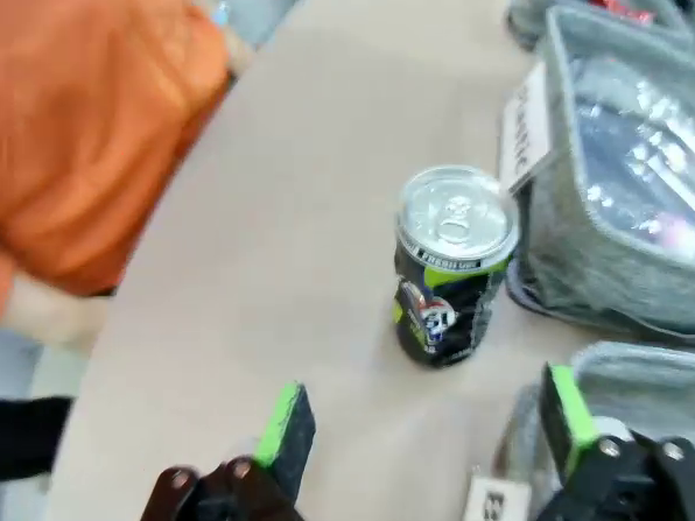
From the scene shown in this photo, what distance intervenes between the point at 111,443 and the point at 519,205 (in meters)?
0.371

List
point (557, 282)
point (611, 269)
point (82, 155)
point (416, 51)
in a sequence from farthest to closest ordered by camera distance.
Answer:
point (416, 51) → point (82, 155) → point (557, 282) → point (611, 269)

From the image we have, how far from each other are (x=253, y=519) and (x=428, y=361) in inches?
7.86

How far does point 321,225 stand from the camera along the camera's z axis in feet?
1.120

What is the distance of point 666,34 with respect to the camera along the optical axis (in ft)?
1.093

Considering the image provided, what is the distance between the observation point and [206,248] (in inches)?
13.52

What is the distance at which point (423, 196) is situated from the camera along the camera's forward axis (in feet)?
0.628

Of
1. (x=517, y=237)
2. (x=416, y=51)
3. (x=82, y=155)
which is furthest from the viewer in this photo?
(x=416, y=51)

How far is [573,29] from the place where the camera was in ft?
1.120

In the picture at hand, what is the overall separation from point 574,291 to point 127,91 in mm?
424

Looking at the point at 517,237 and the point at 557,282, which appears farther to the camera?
the point at 557,282

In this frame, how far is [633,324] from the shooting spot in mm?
247

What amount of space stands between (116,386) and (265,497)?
0.881ft

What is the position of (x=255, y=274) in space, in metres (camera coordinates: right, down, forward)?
(-0.072, 0.011, 0.326)

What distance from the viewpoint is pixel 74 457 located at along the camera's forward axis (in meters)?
0.263

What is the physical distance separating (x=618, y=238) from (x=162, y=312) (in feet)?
1.057

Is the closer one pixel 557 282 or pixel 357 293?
pixel 557 282

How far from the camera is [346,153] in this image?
378 mm

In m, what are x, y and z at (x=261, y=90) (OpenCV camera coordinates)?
(-0.096, -0.190, 0.441)

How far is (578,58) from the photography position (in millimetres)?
367

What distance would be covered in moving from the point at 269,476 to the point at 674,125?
50.3 centimetres

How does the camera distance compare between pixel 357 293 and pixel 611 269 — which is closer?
pixel 611 269

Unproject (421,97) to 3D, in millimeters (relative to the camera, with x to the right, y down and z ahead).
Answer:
(75, -167, 407)
